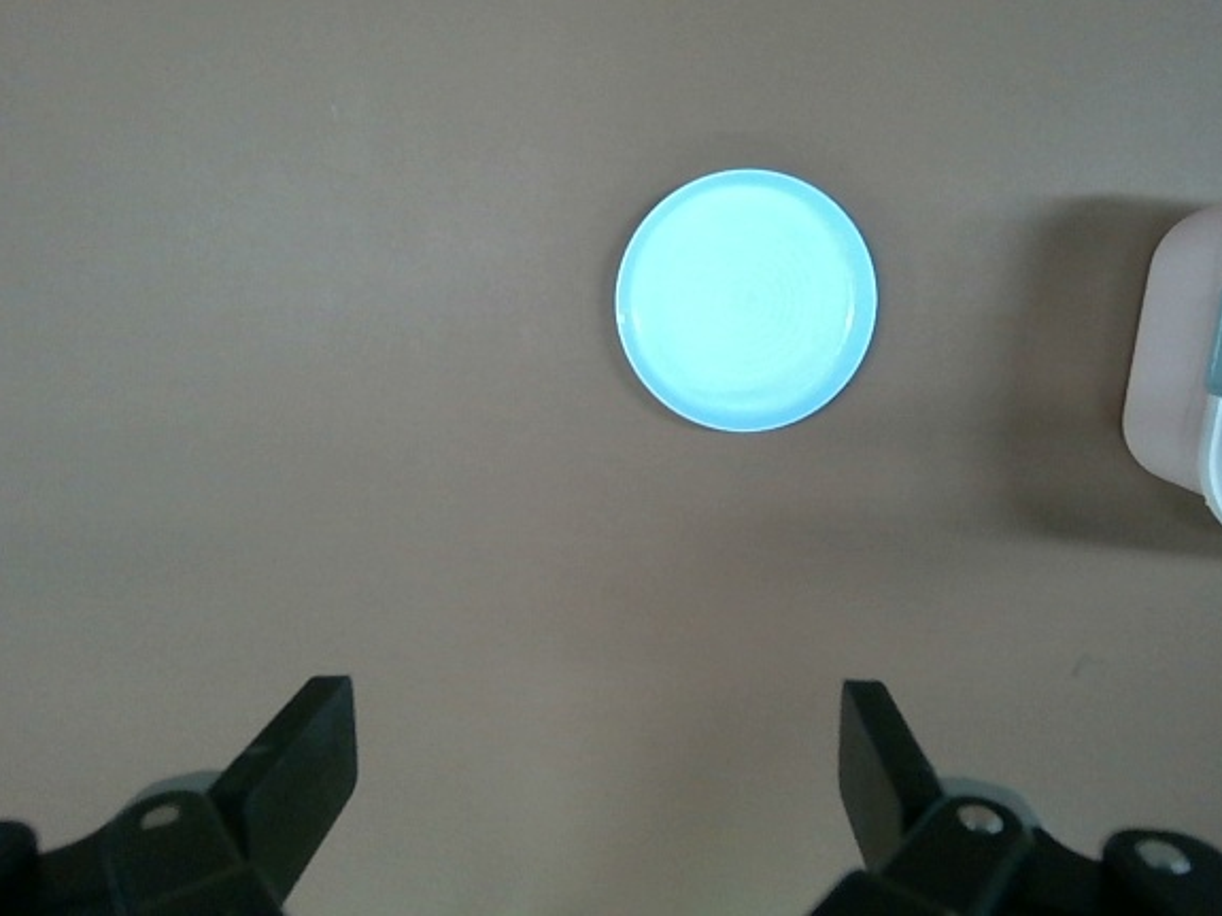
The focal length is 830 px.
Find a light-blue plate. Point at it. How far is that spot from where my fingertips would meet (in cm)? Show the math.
Where the fingertips would meet: pixel (596, 726), depth ≈ 16.4 cm
Light-blue plate: pixel (749, 283), depth ≈ 59.9 cm
Ahead = object depth - fingertip depth = 59.9 - 16.4 = 43.5 cm
Right of the fingertips ≈ 8.3 cm
Down from the fingertips ≈ -15.8 cm
Straight-line distance = √(ahead² + right² + down²) = √(43.5² + 8.3² + (-15.8)²) = 47.0 cm
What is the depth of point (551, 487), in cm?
62.3
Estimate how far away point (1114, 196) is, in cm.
59.2
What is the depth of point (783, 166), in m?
0.593
